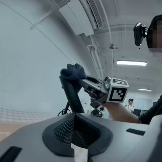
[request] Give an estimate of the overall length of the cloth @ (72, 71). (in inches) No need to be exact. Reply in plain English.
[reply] The true length of the cloth @ (72, 71), not its pixel size, is 3 inches.
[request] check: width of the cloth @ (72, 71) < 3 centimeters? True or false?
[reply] False.
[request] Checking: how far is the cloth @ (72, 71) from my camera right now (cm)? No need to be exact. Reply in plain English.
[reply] The z-distance from the camera to the cloth @ (72, 71) is 20 centimeters.
